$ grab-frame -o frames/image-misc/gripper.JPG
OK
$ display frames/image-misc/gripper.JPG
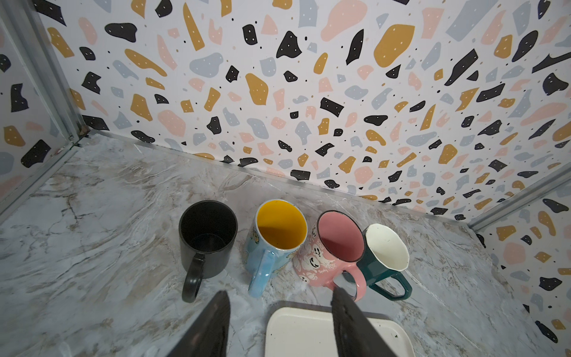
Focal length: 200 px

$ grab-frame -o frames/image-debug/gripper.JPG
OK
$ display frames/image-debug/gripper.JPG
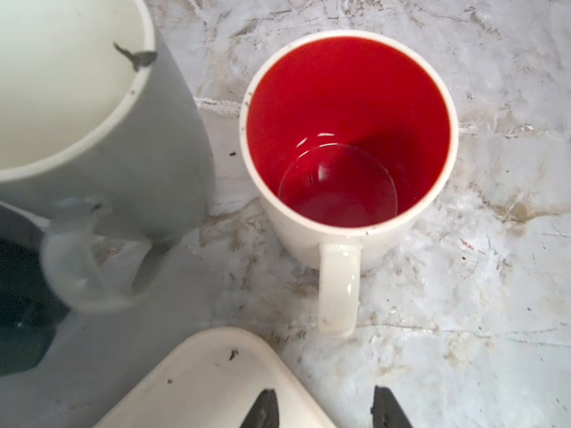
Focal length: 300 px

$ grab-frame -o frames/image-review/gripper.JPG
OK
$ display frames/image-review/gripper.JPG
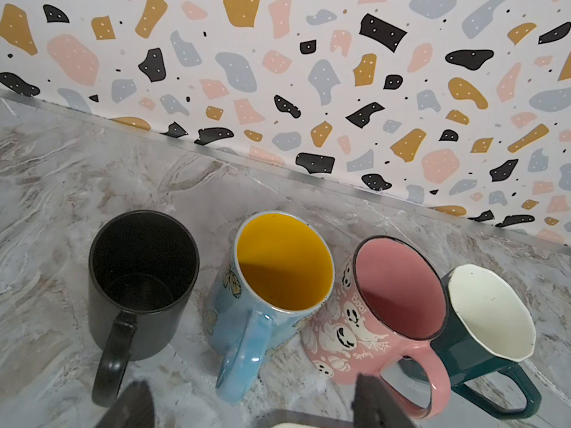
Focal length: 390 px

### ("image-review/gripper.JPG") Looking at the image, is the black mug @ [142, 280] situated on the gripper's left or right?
left

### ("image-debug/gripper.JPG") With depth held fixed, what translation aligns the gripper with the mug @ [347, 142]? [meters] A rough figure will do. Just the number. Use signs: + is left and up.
-0.01, 0.06

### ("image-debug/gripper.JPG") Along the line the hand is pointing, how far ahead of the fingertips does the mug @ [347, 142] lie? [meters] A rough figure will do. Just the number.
0.12

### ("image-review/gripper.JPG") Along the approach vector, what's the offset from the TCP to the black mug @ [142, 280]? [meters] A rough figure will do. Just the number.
0.23

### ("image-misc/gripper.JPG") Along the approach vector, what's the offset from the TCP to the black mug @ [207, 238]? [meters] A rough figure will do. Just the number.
0.23

